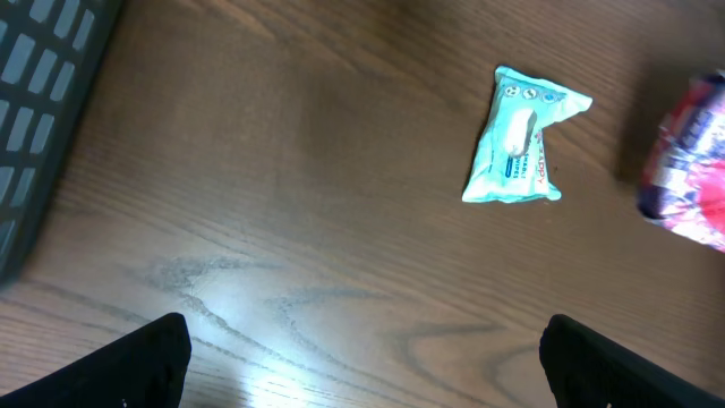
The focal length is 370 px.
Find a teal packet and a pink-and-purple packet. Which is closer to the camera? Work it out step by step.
Teal packet: at (535, 102), depth ≈ 34.5 cm
Pink-and-purple packet: at (683, 179), depth ≈ 30.6 cm
Depths: 30.6 < 34.5
Answer: pink-and-purple packet
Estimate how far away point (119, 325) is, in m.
0.29
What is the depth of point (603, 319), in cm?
37.7
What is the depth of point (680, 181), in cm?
30.7
